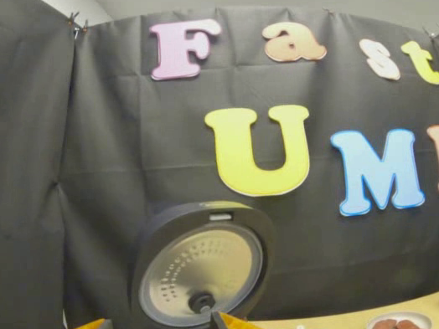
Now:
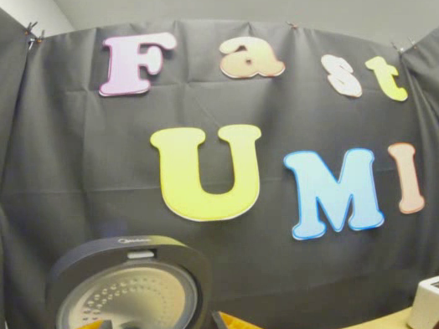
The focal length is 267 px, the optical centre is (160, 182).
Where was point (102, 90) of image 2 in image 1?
[154, 75]
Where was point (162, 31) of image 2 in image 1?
[205, 18]
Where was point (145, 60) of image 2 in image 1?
[193, 46]
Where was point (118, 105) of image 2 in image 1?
[171, 88]
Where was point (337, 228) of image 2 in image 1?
[381, 205]
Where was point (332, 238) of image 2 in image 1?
[376, 215]
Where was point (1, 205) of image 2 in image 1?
[61, 185]
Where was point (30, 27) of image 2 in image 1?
[73, 17]
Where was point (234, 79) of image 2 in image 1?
[279, 62]
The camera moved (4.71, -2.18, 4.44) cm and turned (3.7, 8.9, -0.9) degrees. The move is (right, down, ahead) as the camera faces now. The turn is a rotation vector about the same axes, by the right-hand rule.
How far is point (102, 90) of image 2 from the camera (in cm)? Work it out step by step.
In image 1: (154, 75)
Lens distortion: too large to triangulate
Estimated depth ~ 86.8 cm
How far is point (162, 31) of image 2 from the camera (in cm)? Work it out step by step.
In image 1: (205, 18)
Lens distortion: too large to triangulate
Estimated depth ~ 93.0 cm
